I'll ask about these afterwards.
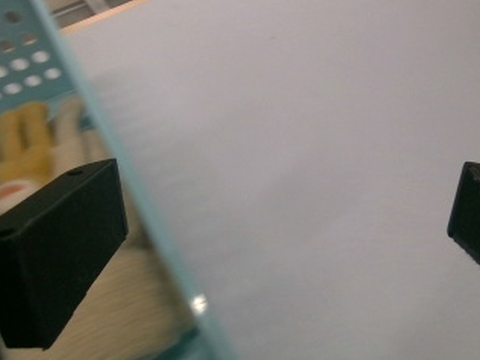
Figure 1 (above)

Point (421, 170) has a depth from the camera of 23.2 cm.
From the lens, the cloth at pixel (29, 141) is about 22.6 cm away.
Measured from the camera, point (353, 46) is 30.3 cm away.
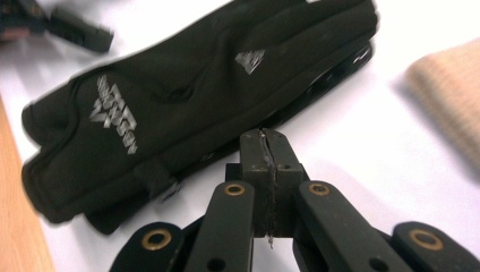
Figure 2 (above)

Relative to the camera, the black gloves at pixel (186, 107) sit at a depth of 12.7 cm.
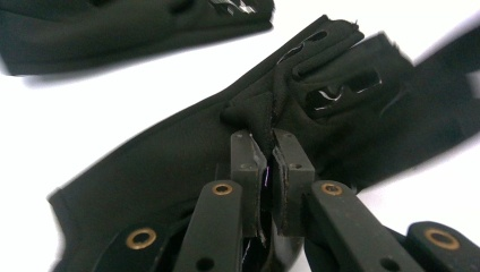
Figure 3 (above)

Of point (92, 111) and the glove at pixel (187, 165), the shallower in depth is the glove at pixel (187, 165).
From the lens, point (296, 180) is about 7.5 cm away.
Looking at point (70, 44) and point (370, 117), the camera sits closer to point (370, 117).
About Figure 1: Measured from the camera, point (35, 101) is 25.2 cm away.
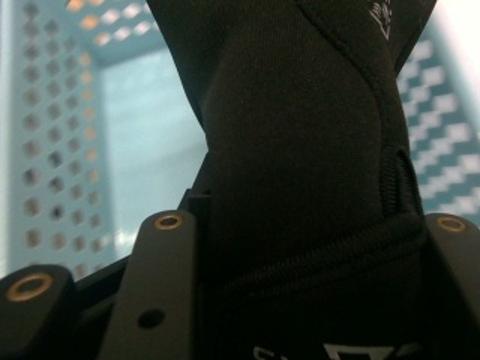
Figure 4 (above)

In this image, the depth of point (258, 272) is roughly 6.9 cm.
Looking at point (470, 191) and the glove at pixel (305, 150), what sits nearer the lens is the glove at pixel (305, 150).
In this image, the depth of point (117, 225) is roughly 22.5 cm.
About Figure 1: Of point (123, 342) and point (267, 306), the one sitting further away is point (267, 306).
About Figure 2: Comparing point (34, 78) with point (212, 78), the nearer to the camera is point (212, 78).
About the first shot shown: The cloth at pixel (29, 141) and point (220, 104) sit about 13.6 cm from each other.
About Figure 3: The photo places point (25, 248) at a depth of 13.0 cm.
